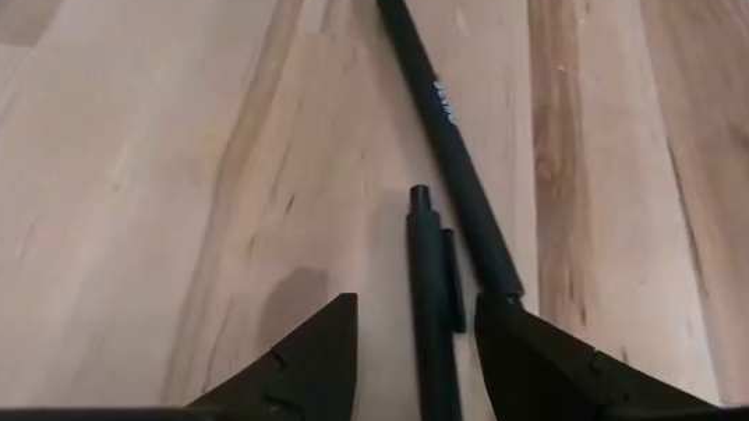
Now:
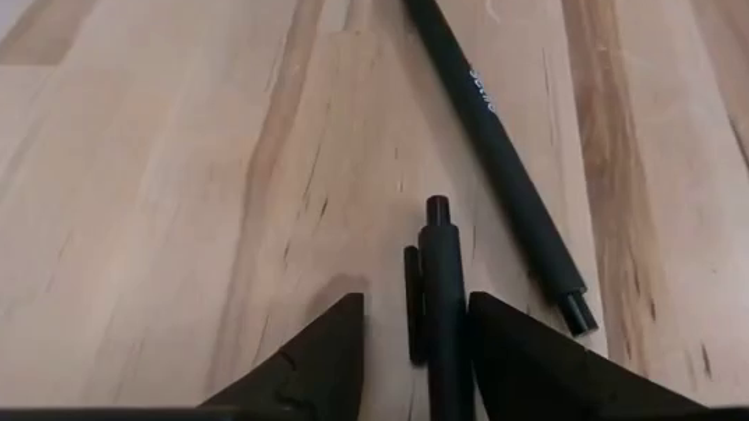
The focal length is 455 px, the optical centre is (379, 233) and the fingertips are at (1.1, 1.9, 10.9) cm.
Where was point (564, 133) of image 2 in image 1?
[519, 147]
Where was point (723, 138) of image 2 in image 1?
[660, 161]
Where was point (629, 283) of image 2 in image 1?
[565, 290]
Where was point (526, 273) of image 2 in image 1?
[471, 275]
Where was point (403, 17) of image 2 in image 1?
[378, 24]
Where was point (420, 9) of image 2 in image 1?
[394, 18]
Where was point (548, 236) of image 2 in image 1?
[494, 242]
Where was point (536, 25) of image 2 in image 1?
[501, 42]
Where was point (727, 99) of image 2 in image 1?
[668, 125]
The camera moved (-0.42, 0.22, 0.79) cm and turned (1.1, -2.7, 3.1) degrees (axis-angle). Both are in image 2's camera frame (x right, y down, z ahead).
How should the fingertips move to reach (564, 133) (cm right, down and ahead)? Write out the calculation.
Match in image 1: (519, 147)
Lens distortion: small
Without the rotation = (519, 147) rotated by (-1.1, 2.7, -3.1) degrees = (538, 147)
Parallax in x = 538 - 564 = -26 px
Pixels from centre = 538 - 379 = 159 px
Depth = (focal length × move right - pixels from centre × move ahead) / parallax = (455 × (-0.42) - 159 × 0.79) / (-26) = (-191.1 - 125.61) / (-26) = -316.71 / (-26) = 12.2 cm
Right of the camera = (x - centre x) × depth / focal length = (564 - 379) × 12.2 / 455 = 5.0 cm
Down from the camera = (y - centre y) × depth / focal length = (133 - 233) × 12.2 / 455 = -2.7 cm
Offset = (right, down, depth) - fingertips = (5.0, -2.7, 12.2) - (1.1, 1.9, 10.9) = (3.9, -4.6, 1.3) cm
Between the fingers? no
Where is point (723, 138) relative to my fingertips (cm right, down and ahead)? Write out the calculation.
Match in image 1: (660, 161)
Lens distortion: small
Without the rotation = (660, 161) rotated by (-1.1, 2.7, -3.1) degrees = (685, 152)
Parallax in x = 685 - 723 = -38 px
Pixels from centre = 685 - 379 = 306 px
Depth = (focal length × move right - pixels from centre × move ahead) / parallax = (455 × (-0.42) - 306 × 0.79) / (-38) = (-191.1 - 241.74) / (-38) = -432.84 / (-38) = 11.4 cm
Right of the camera = (x - centre x) × depth / focal length = (723 - 379) × 11.4 / 455 = 8.6 cm
Down from the camera = (y - centre y) × depth / focal length = (138 - 233) × 11.4 / 455 = -2.4 cm
Offset = (right, down, depth) - fingertips = (8.6, -2.4, 11.4) - (1.1, 1.9, 10.9) = (7.5, -4.3, 0.5) cm
Between the fingers? no
